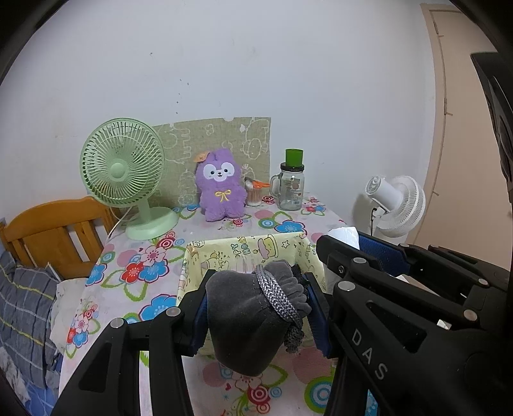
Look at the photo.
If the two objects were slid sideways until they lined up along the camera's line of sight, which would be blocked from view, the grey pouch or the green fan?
the green fan

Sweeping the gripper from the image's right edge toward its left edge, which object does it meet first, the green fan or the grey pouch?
the grey pouch

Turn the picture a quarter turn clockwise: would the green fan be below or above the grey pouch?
above

